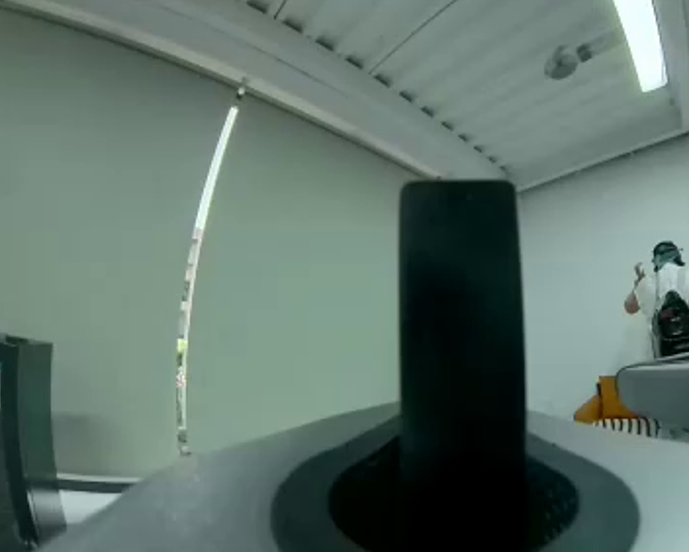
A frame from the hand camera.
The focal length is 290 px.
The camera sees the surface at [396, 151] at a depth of 7.4 feet.
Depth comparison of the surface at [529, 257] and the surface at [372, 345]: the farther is the surface at [529, 257].
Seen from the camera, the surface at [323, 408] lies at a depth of 5.6 feet.
